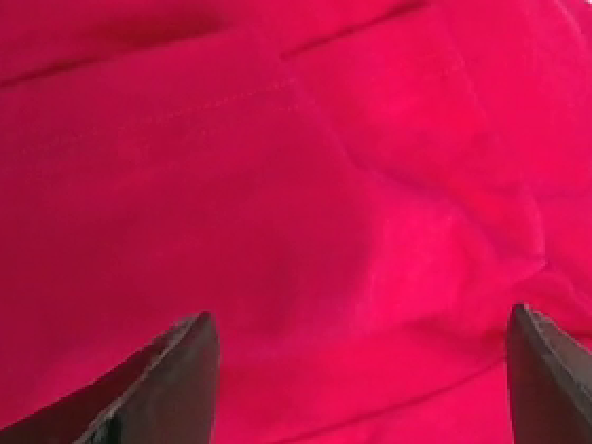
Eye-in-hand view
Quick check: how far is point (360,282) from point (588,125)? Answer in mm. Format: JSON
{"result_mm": 138}
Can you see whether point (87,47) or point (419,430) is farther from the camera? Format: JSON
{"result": "point (419,430)"}
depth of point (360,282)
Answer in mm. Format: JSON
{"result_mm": 231}
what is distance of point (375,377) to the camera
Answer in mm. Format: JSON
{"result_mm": 265}
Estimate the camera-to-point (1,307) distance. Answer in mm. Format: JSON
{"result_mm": 198}
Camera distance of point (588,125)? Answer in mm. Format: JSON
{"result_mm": 314}
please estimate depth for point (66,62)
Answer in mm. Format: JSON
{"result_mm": 205}
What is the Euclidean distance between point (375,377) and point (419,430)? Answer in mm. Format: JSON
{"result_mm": 28}
